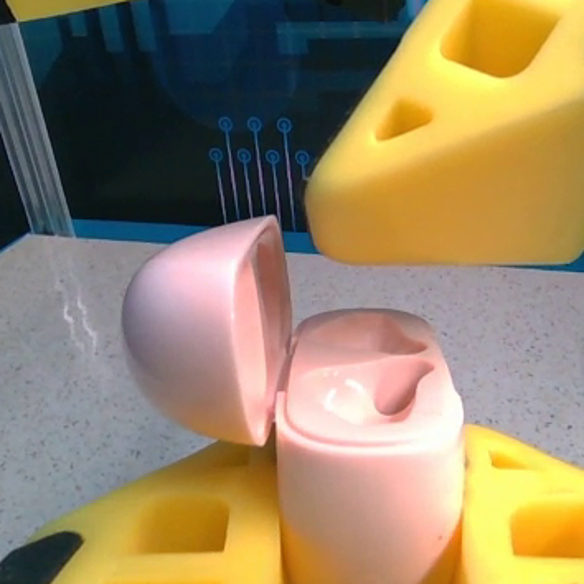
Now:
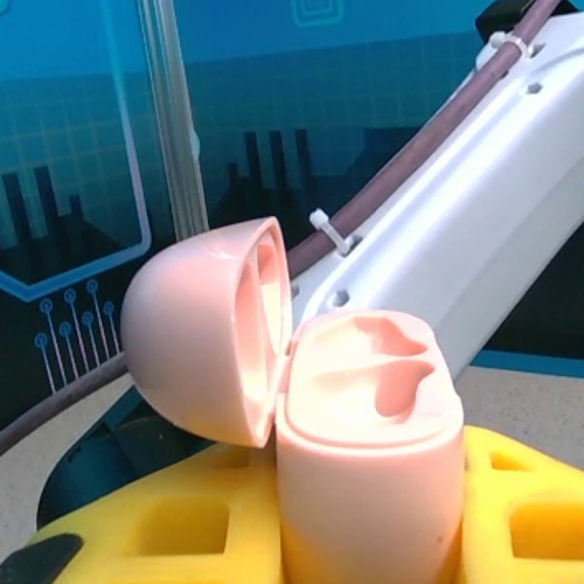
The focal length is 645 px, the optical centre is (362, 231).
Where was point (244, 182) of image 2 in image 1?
[82, 43]
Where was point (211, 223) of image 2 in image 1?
[42, 97]
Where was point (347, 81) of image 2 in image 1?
out of view
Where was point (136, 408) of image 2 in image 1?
moved
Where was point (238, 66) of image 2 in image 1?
out of view
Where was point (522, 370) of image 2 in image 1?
hidden
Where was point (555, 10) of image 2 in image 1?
moved
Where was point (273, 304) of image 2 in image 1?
moved
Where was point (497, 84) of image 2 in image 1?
out of view
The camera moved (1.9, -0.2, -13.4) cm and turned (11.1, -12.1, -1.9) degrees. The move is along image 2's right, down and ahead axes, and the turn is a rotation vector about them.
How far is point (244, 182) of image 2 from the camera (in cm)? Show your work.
Match in image 1: (82, 43)
Lens distortion: small
Without the rotation = (82, 43) rotated by (-11.1, 12.1, 1.9) degrees = (243, 175)
Shift in y = 175 - 182 = -7 px, too small to triangulate
Estimated depth ≈ 96.9 cm
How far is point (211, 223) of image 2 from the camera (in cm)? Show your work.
Match in image 1: (42, 97)
Lens distortion: small
Without the rotation = (42, 97) rotated by (-11.1, 12.1, 1.9) degrees = (205, 222)
Shift in x = 205 - 211 = -6 px, too small to triangulate
Estimated depth ≈ 101.7 cm
